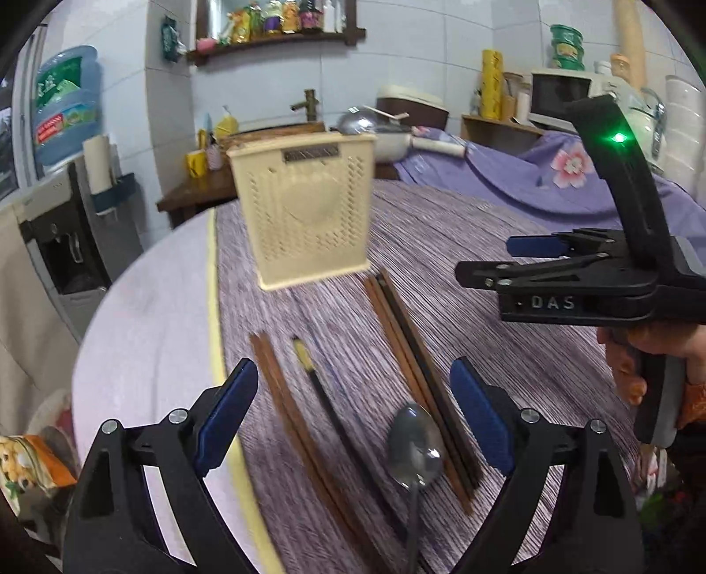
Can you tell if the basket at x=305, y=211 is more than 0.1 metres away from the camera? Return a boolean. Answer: True
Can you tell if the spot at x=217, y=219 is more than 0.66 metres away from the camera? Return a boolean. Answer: False
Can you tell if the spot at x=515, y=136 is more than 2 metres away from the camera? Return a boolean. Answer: False
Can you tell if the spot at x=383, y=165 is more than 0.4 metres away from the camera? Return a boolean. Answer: True
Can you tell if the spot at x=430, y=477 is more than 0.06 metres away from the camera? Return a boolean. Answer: True
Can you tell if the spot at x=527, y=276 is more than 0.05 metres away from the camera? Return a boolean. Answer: True
